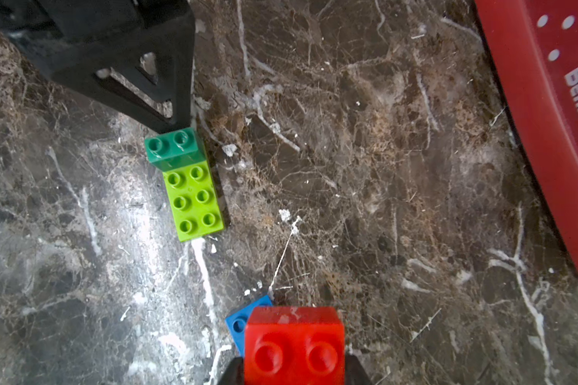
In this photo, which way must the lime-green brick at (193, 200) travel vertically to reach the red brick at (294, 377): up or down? Down
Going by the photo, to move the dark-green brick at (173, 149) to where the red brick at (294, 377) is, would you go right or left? Right
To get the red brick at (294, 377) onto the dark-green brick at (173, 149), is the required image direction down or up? Up
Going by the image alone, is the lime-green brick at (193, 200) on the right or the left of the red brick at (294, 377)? Left
